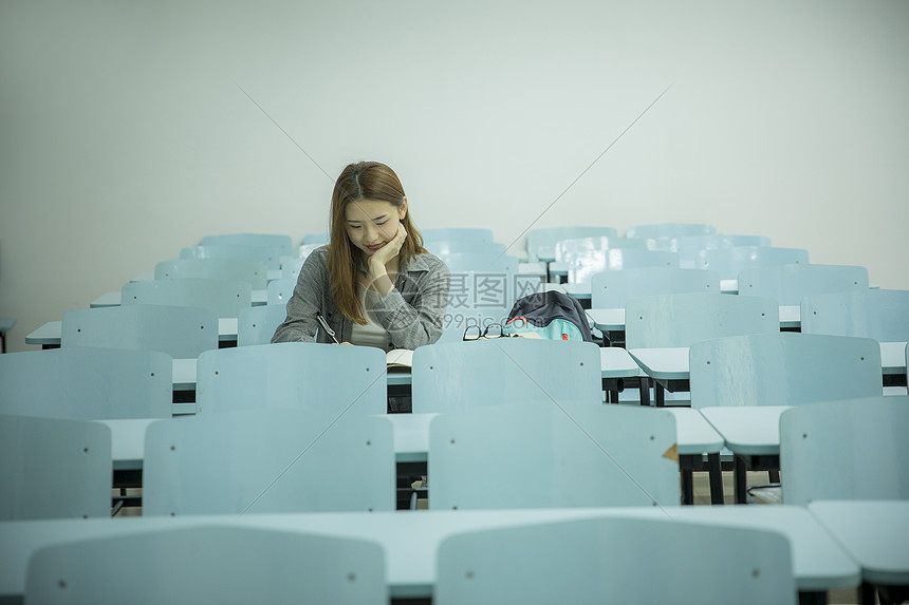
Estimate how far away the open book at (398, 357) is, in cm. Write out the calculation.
Edges: (386, 358), (412, 358)
Real span ≈ 7.3 cm
Apparent span = 412 - 386 = 26 px
Focal length ≈ 800 px
Depth = focal length * real span / apparent span = 800 * 7.3 / 26 = 224.6 cm
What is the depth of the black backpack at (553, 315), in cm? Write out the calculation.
Edges: (503, 326), (591, 332)
Real span ≈ 29.6 cm
Apparent span = sqrt((591 - 503)^2 + (332 - 326)^2) = 88 px
Depth = focal length * real span / apparent span = 800 * 29.6 / 88 = 269.1 cm
